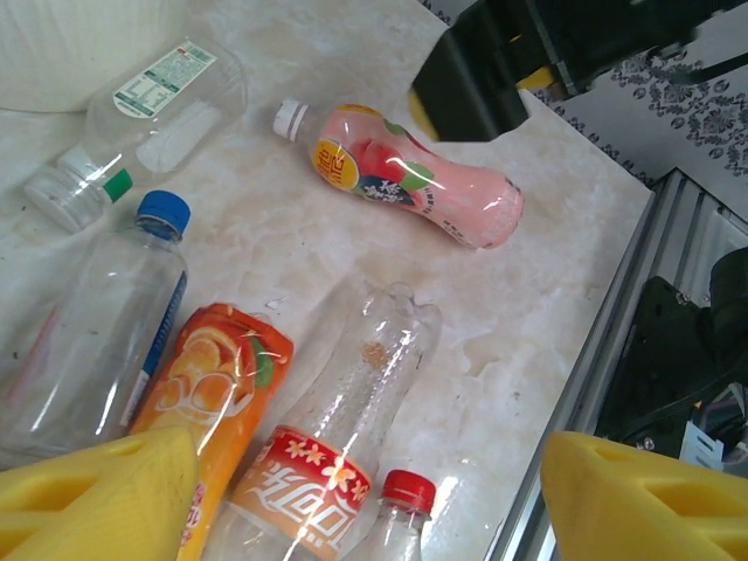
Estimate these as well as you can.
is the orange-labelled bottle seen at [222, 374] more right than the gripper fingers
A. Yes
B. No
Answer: B
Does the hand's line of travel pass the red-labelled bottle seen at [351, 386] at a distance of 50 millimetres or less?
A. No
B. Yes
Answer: A
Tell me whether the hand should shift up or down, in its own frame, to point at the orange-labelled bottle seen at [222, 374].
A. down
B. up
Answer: A
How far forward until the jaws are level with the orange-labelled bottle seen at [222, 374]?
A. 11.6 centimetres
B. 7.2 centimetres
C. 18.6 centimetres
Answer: A
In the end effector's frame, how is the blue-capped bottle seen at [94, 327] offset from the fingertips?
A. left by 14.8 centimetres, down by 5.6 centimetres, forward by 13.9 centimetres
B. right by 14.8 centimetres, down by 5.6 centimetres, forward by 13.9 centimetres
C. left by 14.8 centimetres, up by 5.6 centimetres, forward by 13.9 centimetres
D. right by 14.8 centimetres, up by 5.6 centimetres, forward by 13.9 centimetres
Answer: A
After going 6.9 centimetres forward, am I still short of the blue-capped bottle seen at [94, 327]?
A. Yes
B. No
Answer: A
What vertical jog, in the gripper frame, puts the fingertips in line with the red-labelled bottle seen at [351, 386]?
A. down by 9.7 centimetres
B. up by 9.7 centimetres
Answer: A
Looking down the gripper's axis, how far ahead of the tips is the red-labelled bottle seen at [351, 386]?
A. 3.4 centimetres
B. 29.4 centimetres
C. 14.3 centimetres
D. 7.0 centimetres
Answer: C
